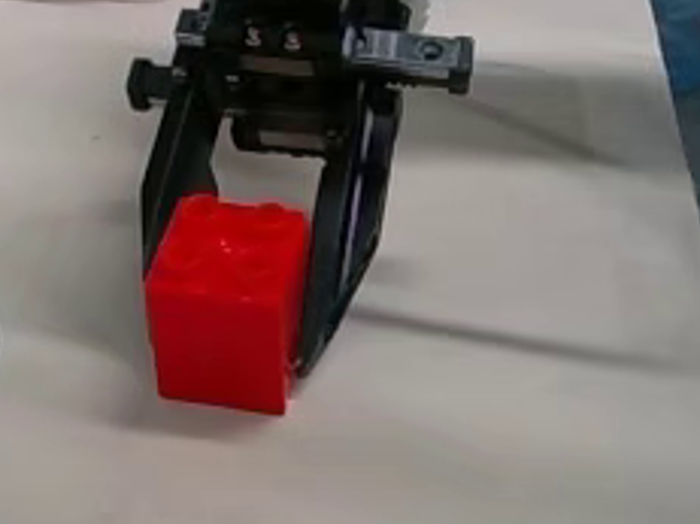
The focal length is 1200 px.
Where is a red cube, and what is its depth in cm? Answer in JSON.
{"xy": [231, 262], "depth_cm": 26.4}
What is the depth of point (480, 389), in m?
0.284
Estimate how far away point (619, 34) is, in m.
0.450
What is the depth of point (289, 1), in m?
0.292
